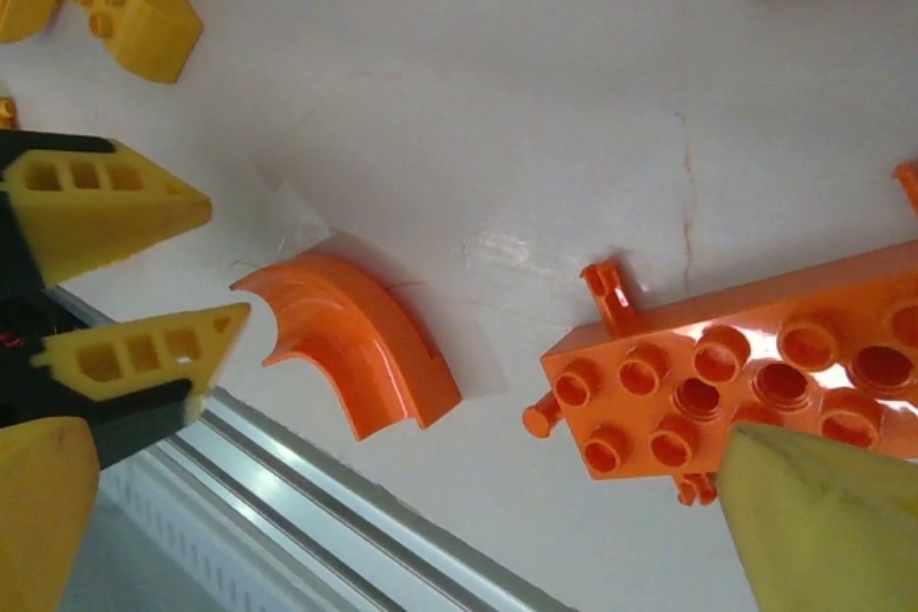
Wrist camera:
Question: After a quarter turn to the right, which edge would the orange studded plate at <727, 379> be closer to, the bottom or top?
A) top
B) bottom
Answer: B

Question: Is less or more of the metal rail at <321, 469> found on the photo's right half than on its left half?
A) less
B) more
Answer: A

